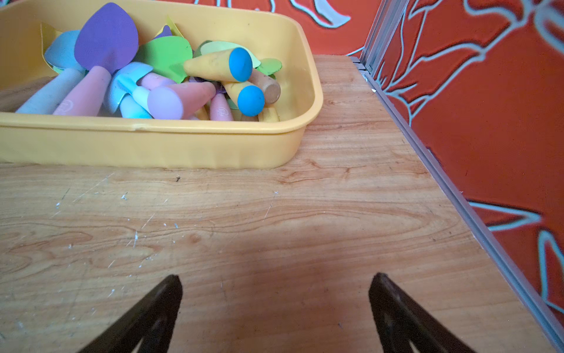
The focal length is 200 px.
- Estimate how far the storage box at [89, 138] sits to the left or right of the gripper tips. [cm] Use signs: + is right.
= -14.5
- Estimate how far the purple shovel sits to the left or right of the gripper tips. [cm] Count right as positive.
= -20.8
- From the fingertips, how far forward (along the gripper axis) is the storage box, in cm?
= 8.2
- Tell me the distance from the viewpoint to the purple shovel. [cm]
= 23.9
